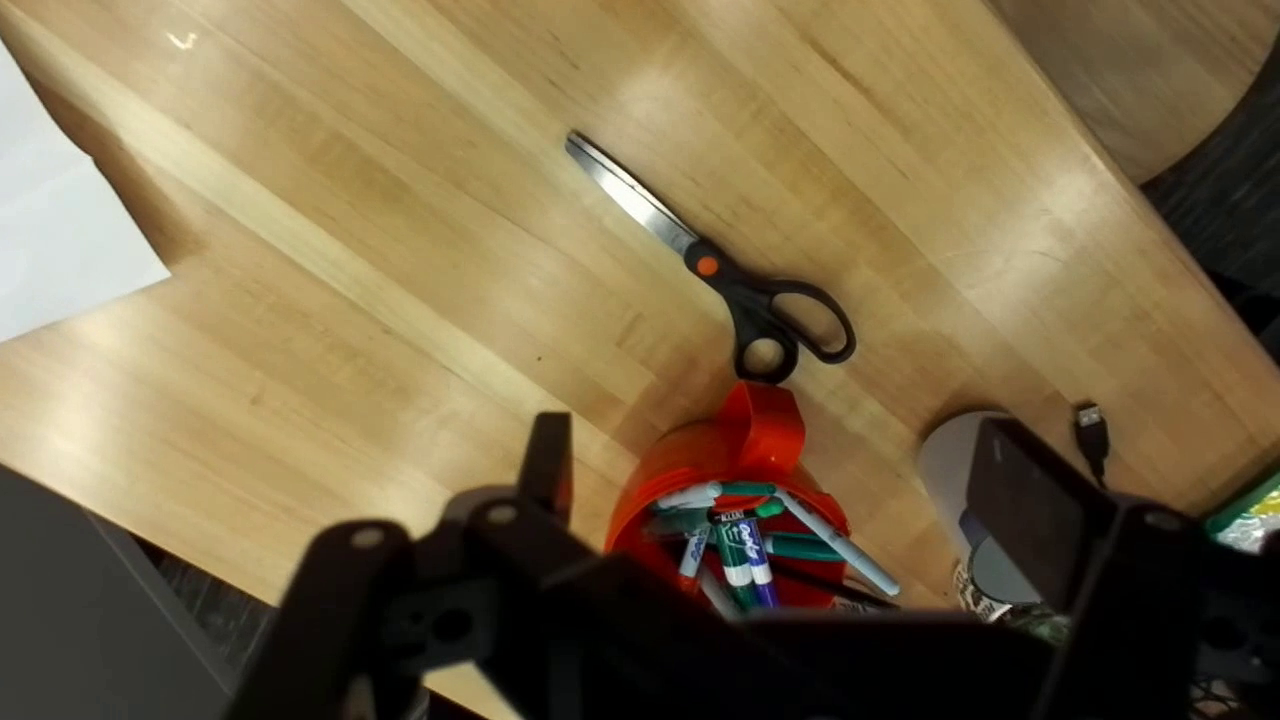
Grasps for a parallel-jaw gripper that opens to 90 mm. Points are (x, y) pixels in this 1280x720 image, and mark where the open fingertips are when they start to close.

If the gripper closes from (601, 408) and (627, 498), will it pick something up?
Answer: No

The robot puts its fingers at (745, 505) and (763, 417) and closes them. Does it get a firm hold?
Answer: Yes

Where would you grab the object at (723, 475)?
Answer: [[613, 467], [713, 488]]

